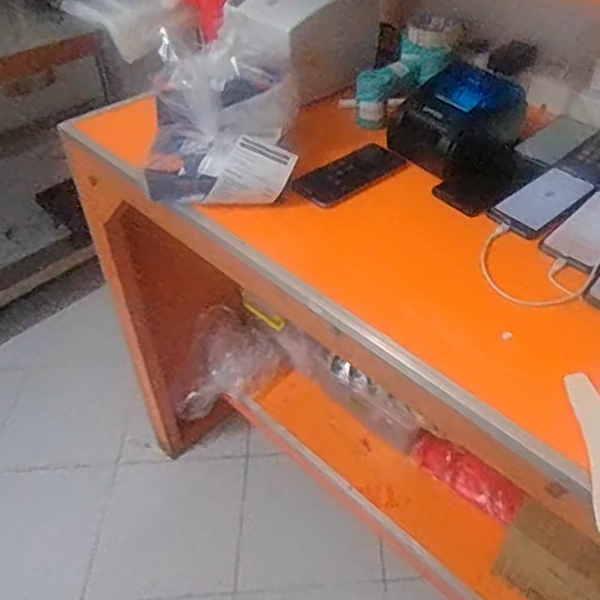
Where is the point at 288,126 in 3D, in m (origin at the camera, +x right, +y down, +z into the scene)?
(-0.015, -0.243, 0.856)

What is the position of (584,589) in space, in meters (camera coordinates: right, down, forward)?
(0.475, 0.476, 1.063)

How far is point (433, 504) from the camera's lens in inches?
49.39

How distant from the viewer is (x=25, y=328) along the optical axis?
1887 mm

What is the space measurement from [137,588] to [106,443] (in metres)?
0.349

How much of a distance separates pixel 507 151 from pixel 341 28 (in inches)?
13.79

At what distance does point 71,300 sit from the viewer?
1.944 metres

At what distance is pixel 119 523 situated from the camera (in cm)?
154.3

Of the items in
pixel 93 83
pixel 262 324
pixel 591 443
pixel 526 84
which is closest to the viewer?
pixel 591 443

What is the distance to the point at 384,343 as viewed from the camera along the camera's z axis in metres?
0.710

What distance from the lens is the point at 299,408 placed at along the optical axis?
144.7 cm

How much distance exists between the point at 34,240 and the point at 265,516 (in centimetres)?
95.8

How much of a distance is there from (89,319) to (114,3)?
896 millimetres

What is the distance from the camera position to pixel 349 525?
4.494ft

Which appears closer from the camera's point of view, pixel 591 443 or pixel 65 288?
pixel 591 443

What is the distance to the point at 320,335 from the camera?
1303mm

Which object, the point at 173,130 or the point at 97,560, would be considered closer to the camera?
the point at 173,130

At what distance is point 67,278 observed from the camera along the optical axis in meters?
1.911

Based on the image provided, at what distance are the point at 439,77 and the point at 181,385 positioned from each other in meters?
0.921

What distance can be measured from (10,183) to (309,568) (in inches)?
48.12

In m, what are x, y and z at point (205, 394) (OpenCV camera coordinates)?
(-0.206, 0.203, 1.498)

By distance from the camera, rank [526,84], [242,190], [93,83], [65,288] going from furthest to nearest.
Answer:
[65,288]
[93,83]
[526,84]
[242,190]

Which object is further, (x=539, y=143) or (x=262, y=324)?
(x=262, y=324)
